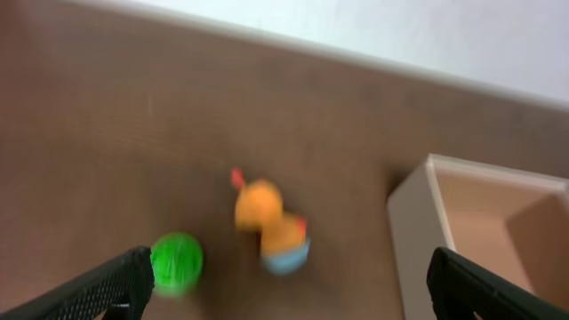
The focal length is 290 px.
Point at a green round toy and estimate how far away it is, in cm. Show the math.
Position in the image: (176, 256)
Edge pixels: (173, 233), (182, 295)
Apparent size = sqrt((182 - 173)^2 + (295 - 233)^2) = 63 px
Actual size: about 6.2 cm
Distance = focal length * actual size / apparent size = 290 * 6.2 / 63 = 28.5 cm
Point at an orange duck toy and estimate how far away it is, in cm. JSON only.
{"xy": [261, 216], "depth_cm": 30.6}
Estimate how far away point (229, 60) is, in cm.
52.0
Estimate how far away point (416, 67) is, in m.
0.618
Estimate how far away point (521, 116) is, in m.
0.602
